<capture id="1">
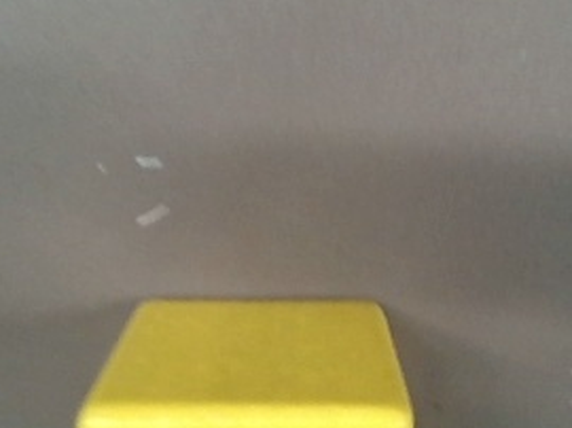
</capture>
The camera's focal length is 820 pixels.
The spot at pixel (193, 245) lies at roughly 0.167 meters from the camera.
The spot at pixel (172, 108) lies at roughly 0.161 meters from the camera.
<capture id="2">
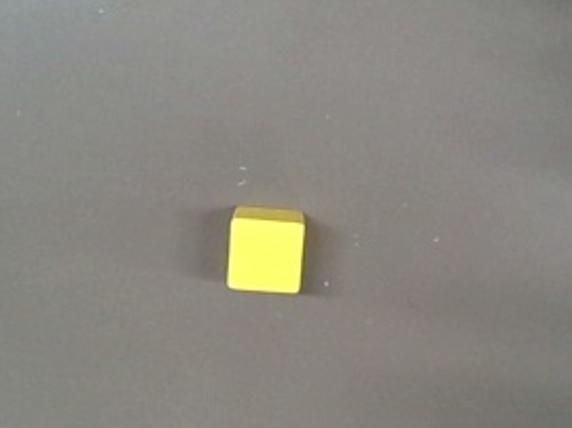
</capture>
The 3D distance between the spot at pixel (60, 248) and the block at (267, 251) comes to 0.168 meters.
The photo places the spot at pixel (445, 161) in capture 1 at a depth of 0.160 meters.
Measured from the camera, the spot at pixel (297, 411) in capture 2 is 0.636 meters away.
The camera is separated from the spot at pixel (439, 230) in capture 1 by 0.164 meters.
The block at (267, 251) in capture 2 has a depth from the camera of 0.561 meters.
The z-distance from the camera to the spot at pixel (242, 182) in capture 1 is 0.163 meters.
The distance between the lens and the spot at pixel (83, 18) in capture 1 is 0.157 meters.
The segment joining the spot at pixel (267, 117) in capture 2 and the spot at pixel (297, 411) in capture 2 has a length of 0.227 meters.
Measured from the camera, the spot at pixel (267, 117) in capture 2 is 0.597 meters away.
